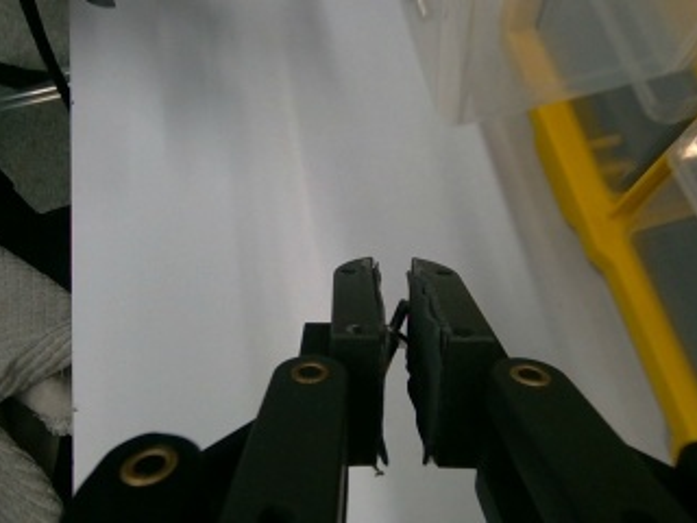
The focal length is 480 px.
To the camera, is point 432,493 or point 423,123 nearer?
point 432,493

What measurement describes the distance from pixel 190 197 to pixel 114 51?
14.1cm

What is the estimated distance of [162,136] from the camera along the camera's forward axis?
0.989 ft

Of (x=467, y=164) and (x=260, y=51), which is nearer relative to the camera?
(x=467, y=164)

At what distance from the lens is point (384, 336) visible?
8.2 centimetres

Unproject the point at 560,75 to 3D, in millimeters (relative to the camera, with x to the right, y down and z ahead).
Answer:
(66, -58, 148)

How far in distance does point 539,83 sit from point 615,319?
0.138 metres

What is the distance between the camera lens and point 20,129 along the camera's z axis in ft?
3.566

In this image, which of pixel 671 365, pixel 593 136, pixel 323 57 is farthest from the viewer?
pixel 323 57

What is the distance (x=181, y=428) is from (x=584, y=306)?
210 mm

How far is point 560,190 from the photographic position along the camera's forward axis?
247 mm

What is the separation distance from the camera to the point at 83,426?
9.47 inches

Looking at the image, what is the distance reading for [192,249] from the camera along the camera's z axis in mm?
270

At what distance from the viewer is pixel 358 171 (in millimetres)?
277

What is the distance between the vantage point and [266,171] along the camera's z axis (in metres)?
0.284

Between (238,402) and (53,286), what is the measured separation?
0.190 m

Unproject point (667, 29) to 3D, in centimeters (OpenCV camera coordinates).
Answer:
(9.5, -6.9, 14.0)

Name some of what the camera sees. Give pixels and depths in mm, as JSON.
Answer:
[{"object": "pulled drawer", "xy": [491, 55], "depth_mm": 136}]
